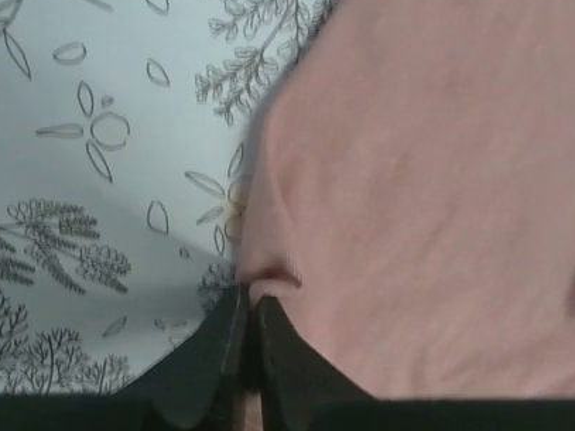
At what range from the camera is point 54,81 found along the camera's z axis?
0.110m

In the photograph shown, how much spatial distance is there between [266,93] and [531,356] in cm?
14.6

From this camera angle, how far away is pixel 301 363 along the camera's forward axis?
0.091 m

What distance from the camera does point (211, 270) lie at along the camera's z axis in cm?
14.3

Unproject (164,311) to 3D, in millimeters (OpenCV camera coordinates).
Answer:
(-32, 25, 142)

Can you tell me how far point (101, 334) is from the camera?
0.450 ft

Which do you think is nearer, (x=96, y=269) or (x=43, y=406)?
(x=43, y=406)

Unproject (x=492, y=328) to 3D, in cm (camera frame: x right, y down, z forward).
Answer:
(7.0, 3.9, 19.3)

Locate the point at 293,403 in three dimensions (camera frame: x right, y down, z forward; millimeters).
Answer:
(1, 25, 73)

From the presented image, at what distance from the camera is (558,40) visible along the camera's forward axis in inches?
6.19

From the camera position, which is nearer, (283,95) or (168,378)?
(168,378)

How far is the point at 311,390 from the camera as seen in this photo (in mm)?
80

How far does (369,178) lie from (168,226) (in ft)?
0.178

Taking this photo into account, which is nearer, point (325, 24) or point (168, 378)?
point (168, 378)

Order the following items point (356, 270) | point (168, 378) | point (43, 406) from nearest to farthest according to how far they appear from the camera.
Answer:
point (43, 406) → point (168, 378) → point (356, 270)

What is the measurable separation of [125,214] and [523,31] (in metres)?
0.114

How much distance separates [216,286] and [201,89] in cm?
5.2

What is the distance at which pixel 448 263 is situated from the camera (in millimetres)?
173

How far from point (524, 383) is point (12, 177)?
191 millimetres

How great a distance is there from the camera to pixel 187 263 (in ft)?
0.457

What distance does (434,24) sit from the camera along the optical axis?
0.139 m

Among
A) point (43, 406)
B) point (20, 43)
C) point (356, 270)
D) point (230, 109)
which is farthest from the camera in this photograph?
point (356, 270)
